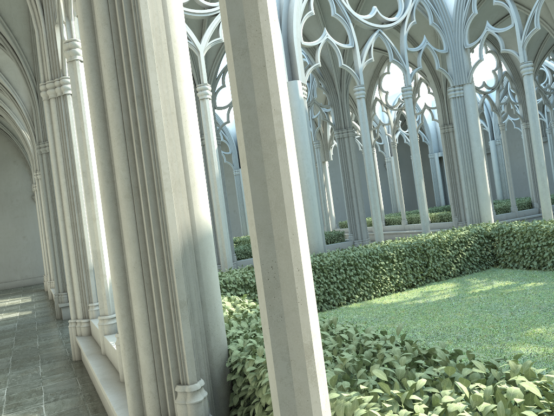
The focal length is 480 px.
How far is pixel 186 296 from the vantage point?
9.24 feet

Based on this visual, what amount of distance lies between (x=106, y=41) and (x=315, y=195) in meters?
6.12

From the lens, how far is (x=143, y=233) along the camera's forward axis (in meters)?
2.87

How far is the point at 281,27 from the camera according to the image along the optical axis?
9049 mm

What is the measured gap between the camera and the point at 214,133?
8.22 m

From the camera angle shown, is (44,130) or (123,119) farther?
(44,130)

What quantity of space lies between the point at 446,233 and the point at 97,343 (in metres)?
6.42

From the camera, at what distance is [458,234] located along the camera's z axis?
936 cm

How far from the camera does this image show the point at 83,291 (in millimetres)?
6916

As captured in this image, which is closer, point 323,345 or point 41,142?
point 323,345

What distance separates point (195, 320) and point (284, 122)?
1.68 m

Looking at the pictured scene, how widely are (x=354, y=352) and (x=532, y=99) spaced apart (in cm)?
887

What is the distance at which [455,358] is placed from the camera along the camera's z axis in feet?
7.94

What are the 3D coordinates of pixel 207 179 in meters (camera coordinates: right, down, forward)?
(-1.86, -0.78, 12.87)

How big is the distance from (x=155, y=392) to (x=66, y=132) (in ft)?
16.9

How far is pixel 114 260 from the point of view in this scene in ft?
9.54

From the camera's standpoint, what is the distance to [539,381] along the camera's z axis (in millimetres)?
2018

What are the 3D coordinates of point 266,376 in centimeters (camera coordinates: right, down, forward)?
(-5, 87, 250)

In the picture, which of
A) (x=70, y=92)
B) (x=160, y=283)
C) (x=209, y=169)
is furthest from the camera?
(x=209, y=169)

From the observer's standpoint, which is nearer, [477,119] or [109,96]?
[109,96]

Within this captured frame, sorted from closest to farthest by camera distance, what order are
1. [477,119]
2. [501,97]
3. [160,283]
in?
[160,283]
[477,119]
[501,97]

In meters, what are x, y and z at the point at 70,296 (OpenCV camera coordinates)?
(-3.00, 1.28, 6.98)

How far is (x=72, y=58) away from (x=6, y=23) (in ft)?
20.6
